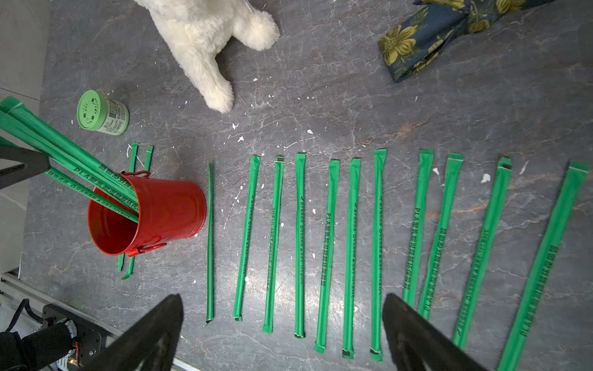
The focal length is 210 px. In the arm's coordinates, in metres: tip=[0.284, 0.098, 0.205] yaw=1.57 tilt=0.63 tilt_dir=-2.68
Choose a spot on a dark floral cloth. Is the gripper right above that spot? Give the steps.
Dark floral cloth: at (412, 44)
Going straight down, the gripper lands at: (331, 240)
Offset right in the image: about 0.098 m
Offset up in the image: about 0.217 m
Image right, in the arm's axes = (cos(yaw), sin(yaw)) = (cos(1.57), sin(1.57)) = (0.001, 1.000)
Image up, in the arm's axes = (-sin(yaw), cos(yaw)) = (-1.000, 0.001)
Move = offset right * image right + offset up * image up = 0.098 * (0.001, 1.000) + 0.217 * (-1.000, 0.001) = (-0.217, 0.098) m
Target = tip + move = (0.284, 0.098) + (-0.217, 0.098) = (0.067, 0.196) m
Distance to move = sqrt((-0.217)^2 + 0.098^2) = 0.238 m
Lined up (within 0.02 m)? 0.238 >= 0.02, so no
